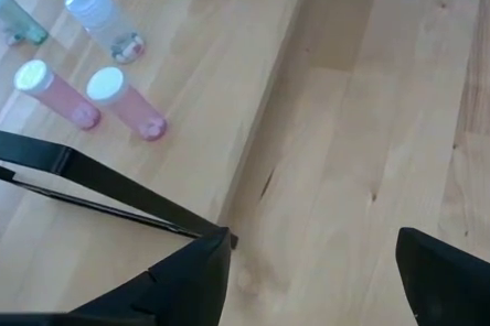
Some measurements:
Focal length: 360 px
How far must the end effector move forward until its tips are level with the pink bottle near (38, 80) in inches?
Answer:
6.5 inches
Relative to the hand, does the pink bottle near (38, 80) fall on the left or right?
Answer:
left
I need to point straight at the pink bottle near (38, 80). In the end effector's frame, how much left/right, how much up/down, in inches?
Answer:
left by 7.2 inches, up by 1.6 inches
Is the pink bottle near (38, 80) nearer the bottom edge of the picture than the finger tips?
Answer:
no
